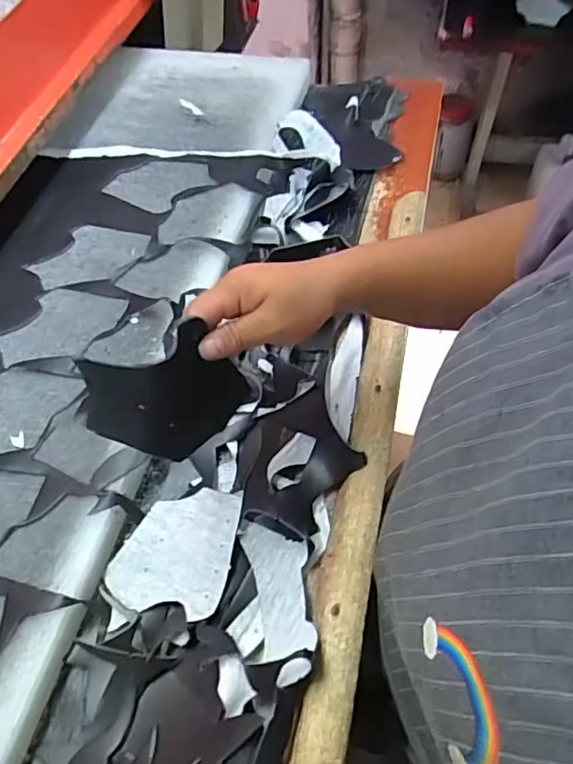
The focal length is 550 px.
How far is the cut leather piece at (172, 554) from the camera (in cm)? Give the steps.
Edge pixels: (214, 490), (189, 621)
Real size ≈ 11.7 cm
Size in pixels = √((214 - 189)² + (621 - 490)²) = 133 px
Depth = focal length × real size / size in pixels = 550 × 11.7 / 133 = 48.4 cm
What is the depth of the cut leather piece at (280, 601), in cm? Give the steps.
Edge pixels: (261, 525), (261, 664)
Real size ≈ 11.3 cm
Size in pixels = 664 - 525 = 139 px
Depth = focal length × real size / size in pixels = 550 × 11.3 / 139 = 44.7 cm
